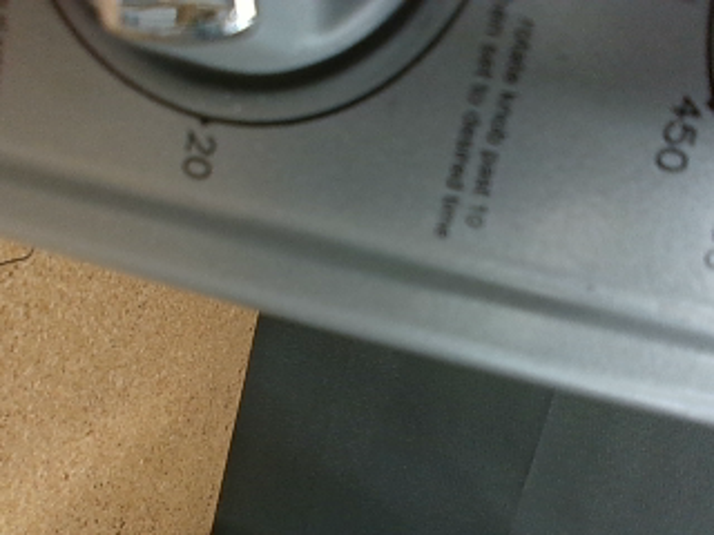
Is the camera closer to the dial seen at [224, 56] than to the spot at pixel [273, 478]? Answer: Yes
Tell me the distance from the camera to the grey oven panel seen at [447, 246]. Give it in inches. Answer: The camera is 2.4 inches from the grey oven panel seen at [447, 246].
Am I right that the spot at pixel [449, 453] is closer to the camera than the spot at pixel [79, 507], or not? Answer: No
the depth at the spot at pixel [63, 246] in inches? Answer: About 2.6 inches from the camera.
